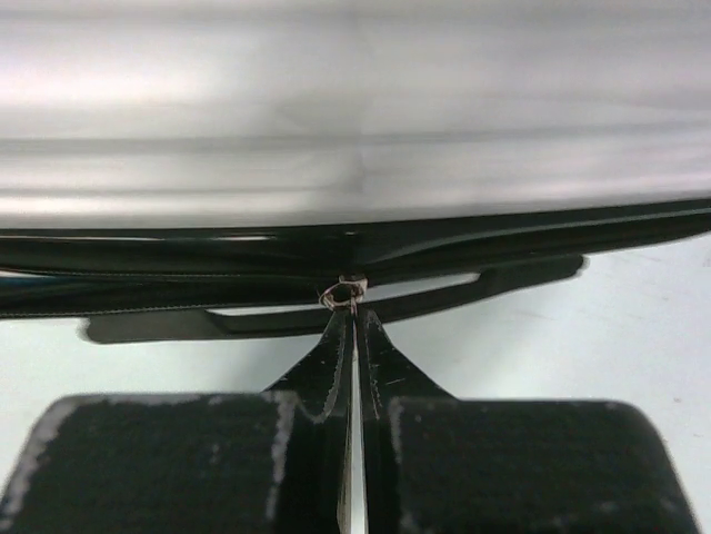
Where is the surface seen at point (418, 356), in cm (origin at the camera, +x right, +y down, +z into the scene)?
(3.3, 5.4, 25.7)

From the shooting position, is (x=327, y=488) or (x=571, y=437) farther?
(x=327, y=488)

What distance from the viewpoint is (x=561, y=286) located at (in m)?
0.279

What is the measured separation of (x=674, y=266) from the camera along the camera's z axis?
11.61 inches

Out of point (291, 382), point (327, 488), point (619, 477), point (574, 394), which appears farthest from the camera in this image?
point (574, 394)

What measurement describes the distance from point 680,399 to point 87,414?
1.097 ft

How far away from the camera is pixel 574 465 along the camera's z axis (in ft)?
0.108

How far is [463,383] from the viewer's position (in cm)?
25.9

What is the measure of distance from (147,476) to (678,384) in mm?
332

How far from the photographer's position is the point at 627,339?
10.94 inches

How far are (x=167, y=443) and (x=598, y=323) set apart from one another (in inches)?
11.60

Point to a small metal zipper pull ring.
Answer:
(342, 295)

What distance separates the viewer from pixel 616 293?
284mm

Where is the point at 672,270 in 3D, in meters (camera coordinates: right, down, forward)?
(0.208, 0.005, 0.294)

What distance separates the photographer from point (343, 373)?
0.309ft

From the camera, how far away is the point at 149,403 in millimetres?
36

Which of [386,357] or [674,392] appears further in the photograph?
[674,392]

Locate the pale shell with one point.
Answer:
(356, 111)
